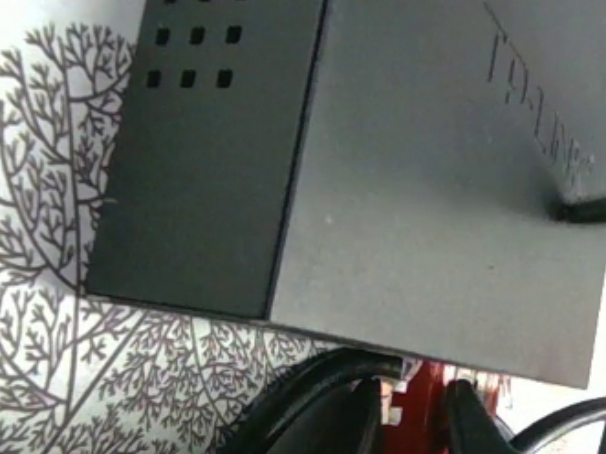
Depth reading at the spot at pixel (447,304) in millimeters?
The camera depth at the spot at pixel (447,304) is 117 mm.
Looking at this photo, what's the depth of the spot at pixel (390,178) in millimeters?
From the viewpoint of this photo, the spot at pixel (390,178) is 98 mm away.
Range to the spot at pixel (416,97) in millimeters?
The distance from the camera to the spot at pixel (416,97) is 102 mm.
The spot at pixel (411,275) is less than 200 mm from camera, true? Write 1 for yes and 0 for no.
1
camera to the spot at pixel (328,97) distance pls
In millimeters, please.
Along the camera's viewing axis, the spot at pixel (328,97) is 84 mm out.
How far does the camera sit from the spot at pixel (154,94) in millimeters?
By my estimate, the spot at pixel (154,94) is 92 mm from the camera.
